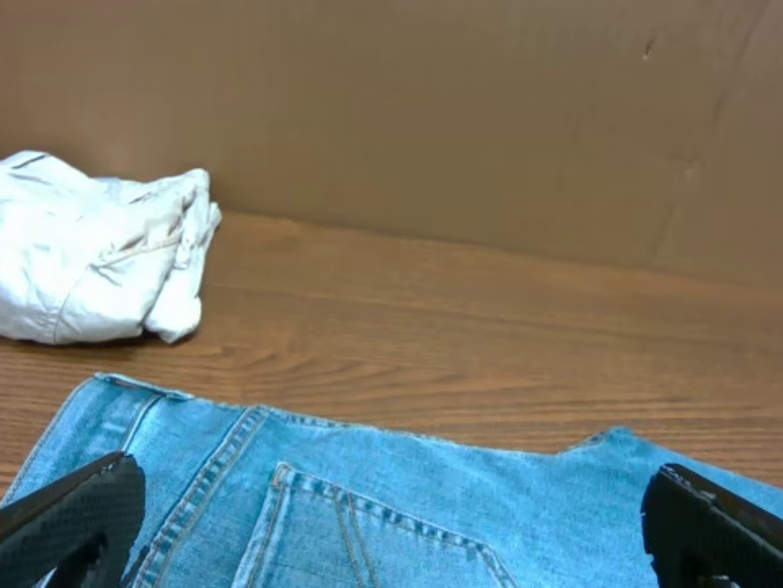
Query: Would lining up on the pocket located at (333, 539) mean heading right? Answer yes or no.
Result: No
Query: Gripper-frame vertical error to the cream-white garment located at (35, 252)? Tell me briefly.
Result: Shift 6.0 cm down.
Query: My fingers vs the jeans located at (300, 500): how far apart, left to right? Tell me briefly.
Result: From here, 5.1 cm to the left.
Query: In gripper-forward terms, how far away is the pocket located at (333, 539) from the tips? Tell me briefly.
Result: Approximately 10.6 cm.
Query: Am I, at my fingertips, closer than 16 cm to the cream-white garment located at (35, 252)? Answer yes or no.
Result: No
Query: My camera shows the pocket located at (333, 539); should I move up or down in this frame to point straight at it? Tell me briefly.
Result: I'd say down.
